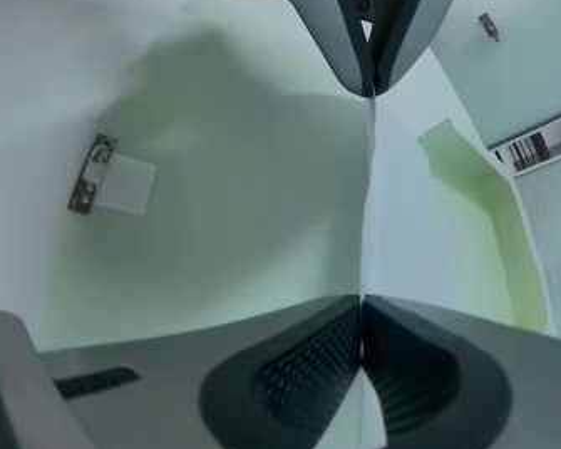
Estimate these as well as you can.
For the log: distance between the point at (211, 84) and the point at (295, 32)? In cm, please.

10.3cm

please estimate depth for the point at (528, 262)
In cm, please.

24.1cm

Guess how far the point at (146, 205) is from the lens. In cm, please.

10.0cm

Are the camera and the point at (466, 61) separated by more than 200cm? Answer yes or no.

no

